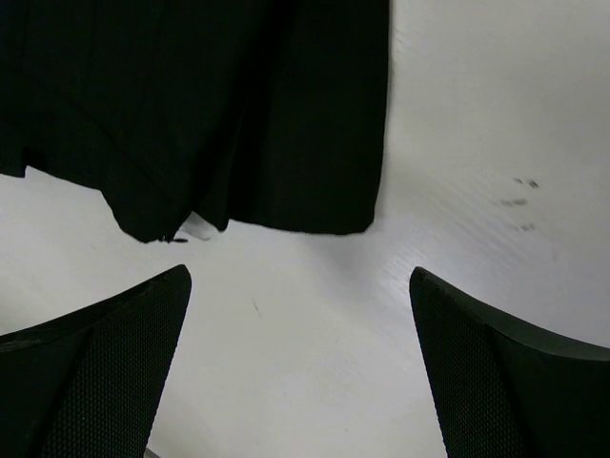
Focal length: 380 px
Which way is the clothing, left or right of the gripper jaws?
left
Approach-axis distance from fingertips to the clothing, please.
0.092 metres
